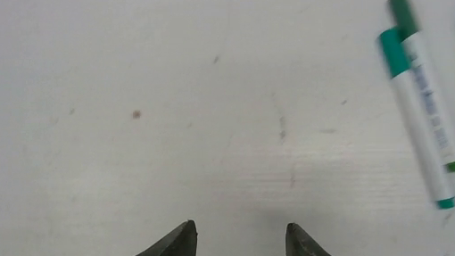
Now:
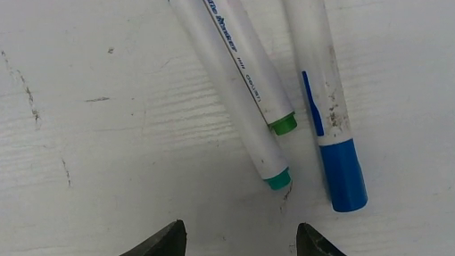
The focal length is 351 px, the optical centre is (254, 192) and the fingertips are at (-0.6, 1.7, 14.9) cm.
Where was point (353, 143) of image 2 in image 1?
out of view
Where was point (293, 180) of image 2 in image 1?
out of view
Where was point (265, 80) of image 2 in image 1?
[452, 134]
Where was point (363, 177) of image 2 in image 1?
out of view
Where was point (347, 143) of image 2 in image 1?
out of view
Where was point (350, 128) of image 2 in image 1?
out of view
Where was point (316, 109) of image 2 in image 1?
out of view
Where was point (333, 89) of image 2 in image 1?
out of view
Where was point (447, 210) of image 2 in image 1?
out of view
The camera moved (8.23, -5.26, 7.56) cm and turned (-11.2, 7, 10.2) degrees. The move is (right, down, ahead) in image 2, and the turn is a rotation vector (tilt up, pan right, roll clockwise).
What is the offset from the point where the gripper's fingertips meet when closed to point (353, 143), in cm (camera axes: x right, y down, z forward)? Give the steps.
Same point in image 1: out of view, so can't triangulate
Depth ≈ 15.3 cm
Right of the camera = (x - centre x) * depth / focal length = (353 - 254) * 15.3 / 351 = 4.3 cm
Down from the camera = (y - centre y) * depth / focal length = (143 - 192) * 15.3 / 351 = -2.1 cm
From the fingertips = (right, down, depth) - fingertips = (4.3, -2.1, 15.3) - (-0.6, 1.7, 14.9) = (4.9, -3.8, 0.4) cm
Between the fingers? no
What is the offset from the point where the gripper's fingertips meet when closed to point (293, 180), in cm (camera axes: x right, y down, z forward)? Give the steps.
Same point in image 1: out of view, so can't triangulate
Depth ≈ 16.6 cm
Right of the camera = (x - centre x) * depth / focal length = (293 - 254) * 16.6 / 351 = 1.8 cm
Down from the camera = (y - centre y) * depth / focal length = (180 - 192) * 16.6 / 351 = -0.6 cm
From the fingertips = (right, down, depth) - fingertips = (1.8, -0.6, 16.6) - (-0.6, 1.7, 14.9) = (2.4, -2.3, 1.7) cm
Between the fingers? no
